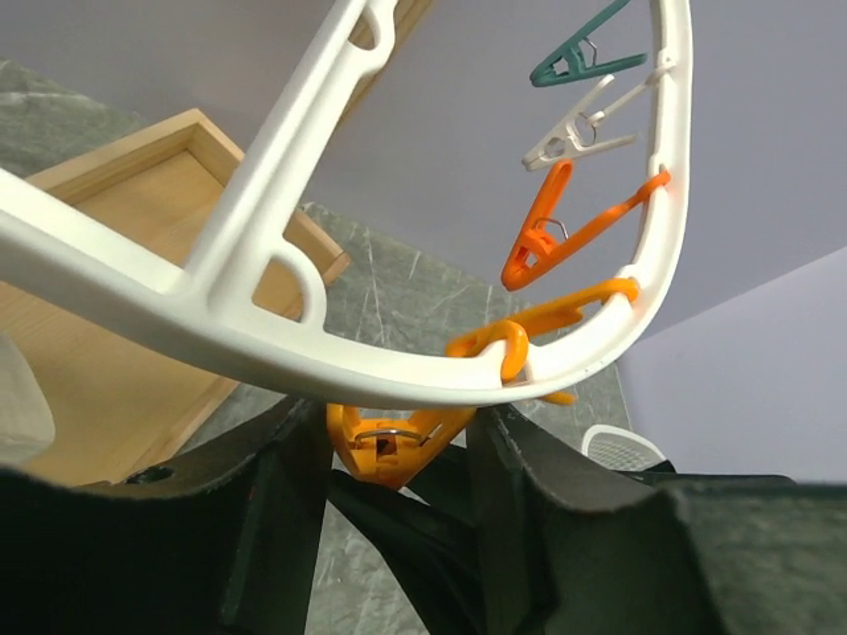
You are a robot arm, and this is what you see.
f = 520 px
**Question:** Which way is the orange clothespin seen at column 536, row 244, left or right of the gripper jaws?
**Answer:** Right

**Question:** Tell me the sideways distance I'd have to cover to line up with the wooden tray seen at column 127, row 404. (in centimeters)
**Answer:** Left by 24.2 cm

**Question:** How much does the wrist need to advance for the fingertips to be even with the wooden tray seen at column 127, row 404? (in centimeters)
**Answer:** 13.5 cm

